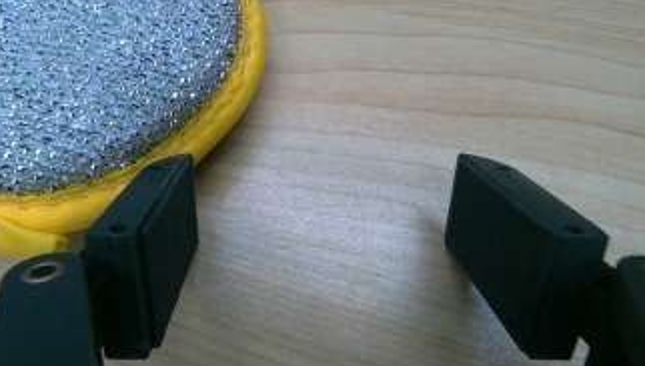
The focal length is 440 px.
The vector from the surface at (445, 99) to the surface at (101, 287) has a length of eleven centimetres.
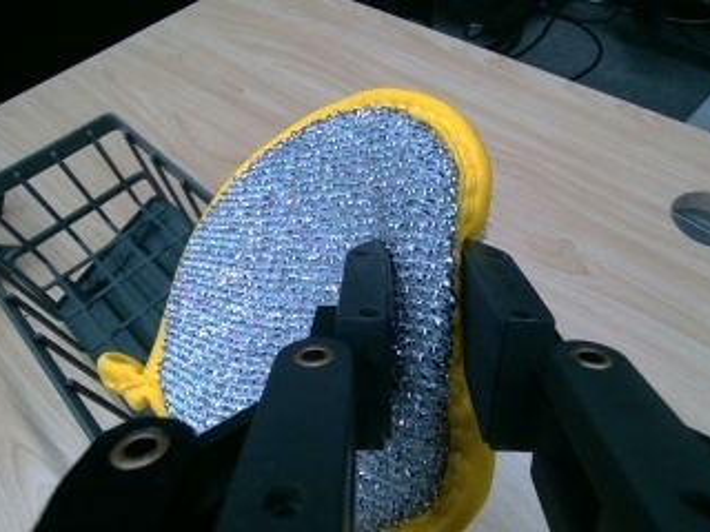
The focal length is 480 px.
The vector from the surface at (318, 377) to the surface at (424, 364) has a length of three centimetres.
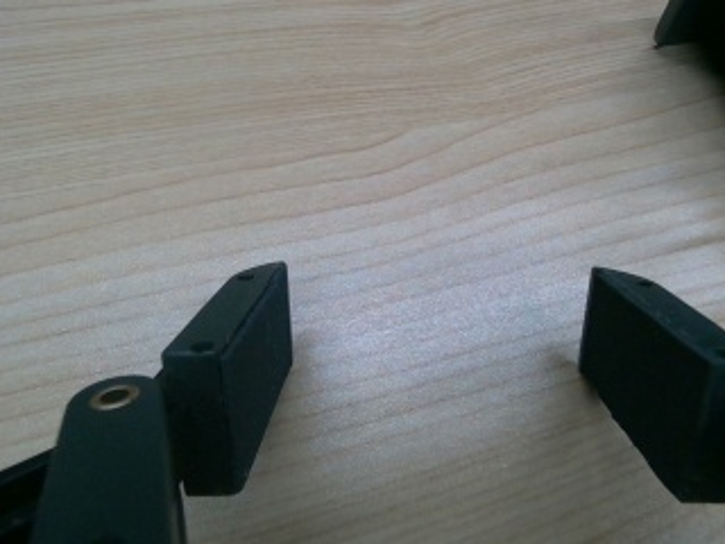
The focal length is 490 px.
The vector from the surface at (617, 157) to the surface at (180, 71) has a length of fourteen centimetres.
